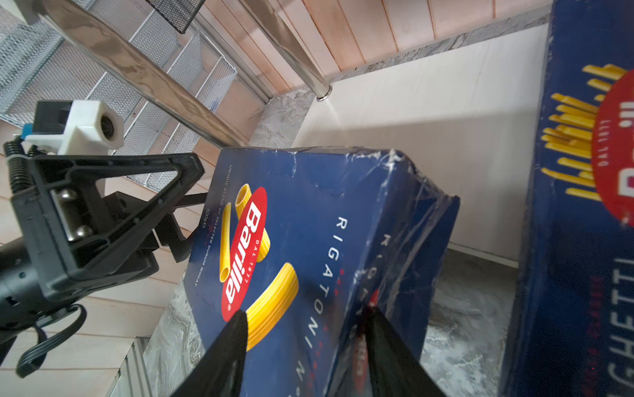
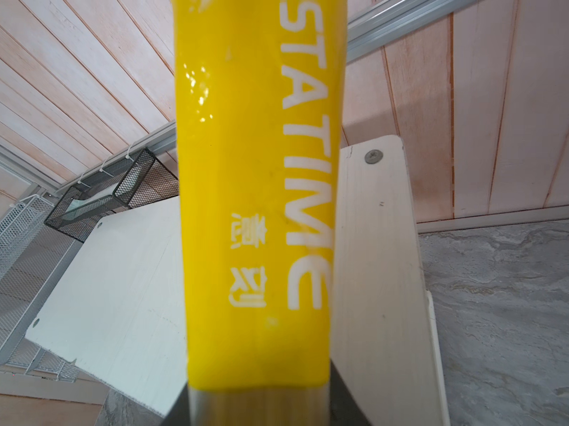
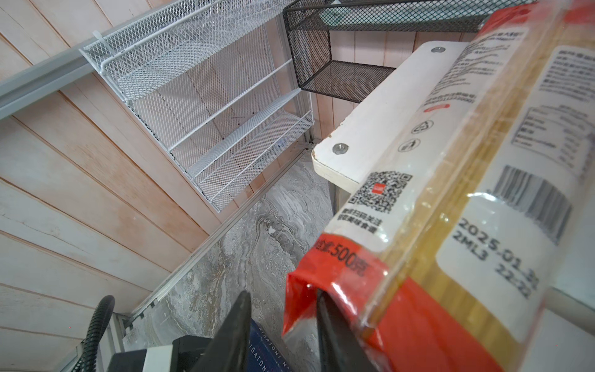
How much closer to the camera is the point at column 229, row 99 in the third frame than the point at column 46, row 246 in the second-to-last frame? 9.9cm
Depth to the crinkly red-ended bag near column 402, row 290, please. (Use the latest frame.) about 7.5cm
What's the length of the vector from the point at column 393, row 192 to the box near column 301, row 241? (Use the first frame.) about 4.7cm
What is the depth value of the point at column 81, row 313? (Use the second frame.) about 26.6cm
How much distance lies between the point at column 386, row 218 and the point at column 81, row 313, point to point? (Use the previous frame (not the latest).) about 34.8cm
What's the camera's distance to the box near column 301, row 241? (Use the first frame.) about 10.3cm
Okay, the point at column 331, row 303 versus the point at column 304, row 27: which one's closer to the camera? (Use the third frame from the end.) the point at column 331, row 303
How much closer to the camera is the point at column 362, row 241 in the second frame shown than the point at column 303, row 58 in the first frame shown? 16.9cm
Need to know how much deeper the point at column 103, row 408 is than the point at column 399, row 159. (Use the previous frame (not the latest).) about 44.0cm
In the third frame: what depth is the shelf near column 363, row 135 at about 16.6cm
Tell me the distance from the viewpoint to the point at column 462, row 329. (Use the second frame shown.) about 39.5cm
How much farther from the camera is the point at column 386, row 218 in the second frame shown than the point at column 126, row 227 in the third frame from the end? 3.1cm
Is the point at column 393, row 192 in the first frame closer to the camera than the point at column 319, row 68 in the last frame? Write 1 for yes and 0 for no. 1
